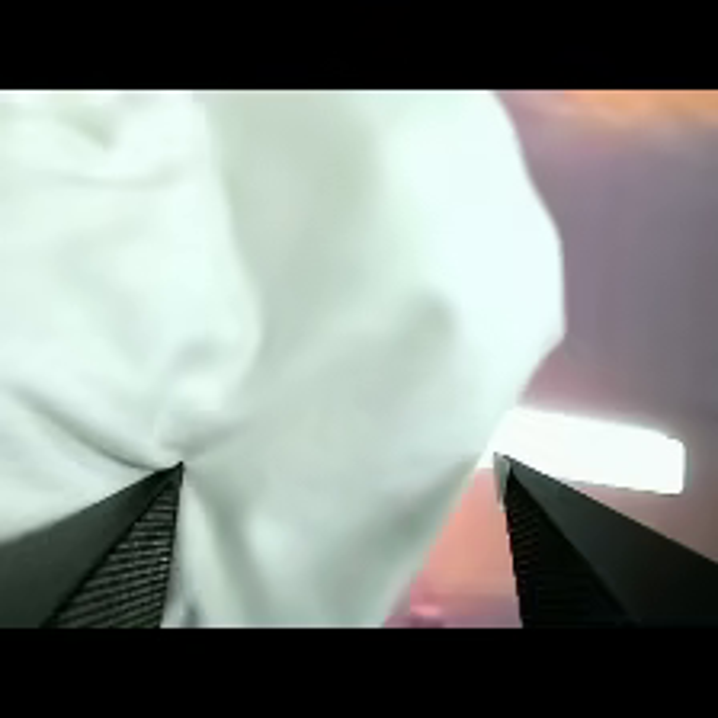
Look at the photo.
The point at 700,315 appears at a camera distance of 0.249 metres.
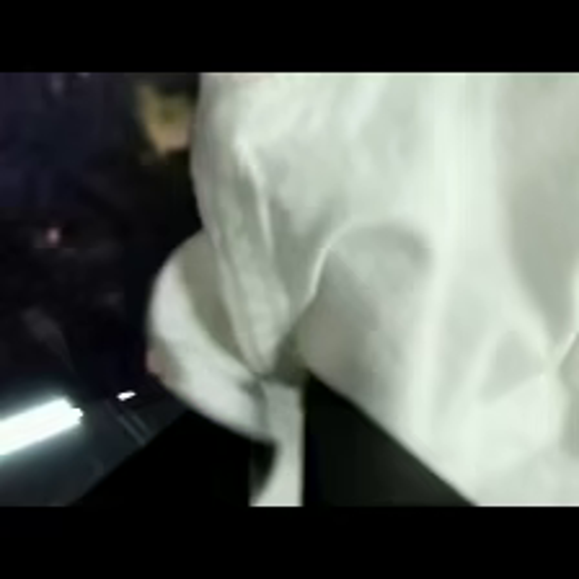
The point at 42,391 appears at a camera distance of 0.130 metres.
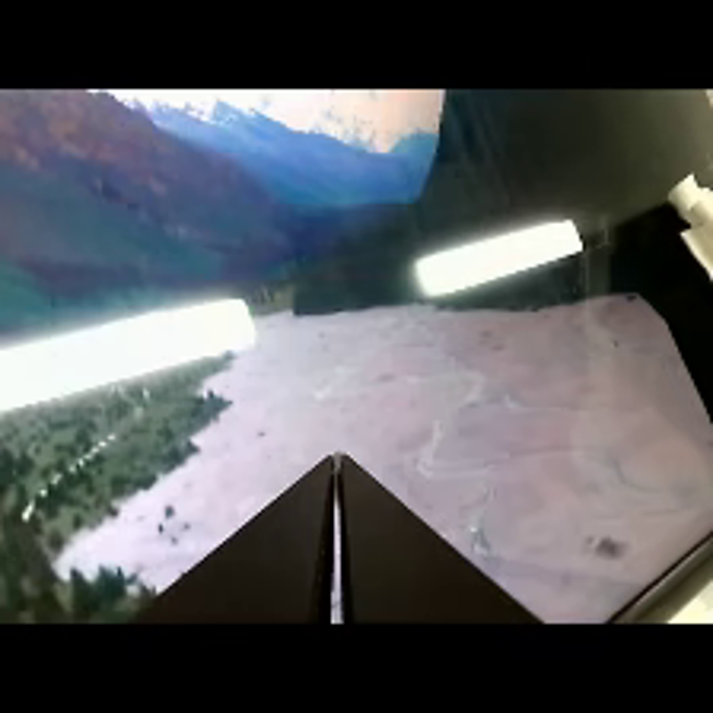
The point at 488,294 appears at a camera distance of 0.690 metres.
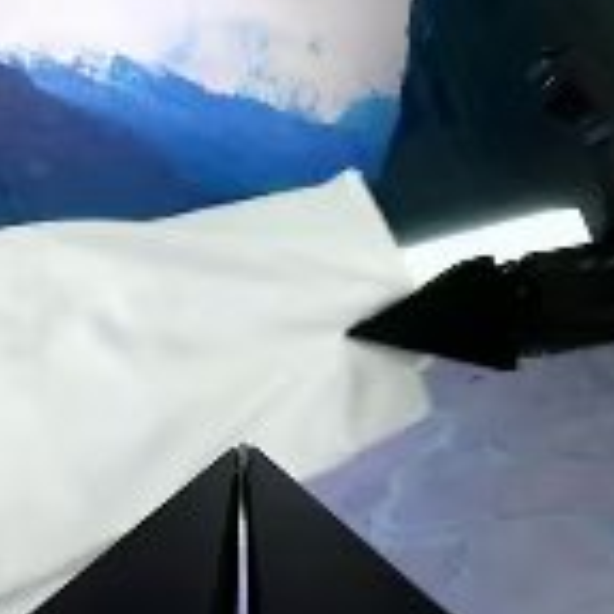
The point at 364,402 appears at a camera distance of 0.597 metres.
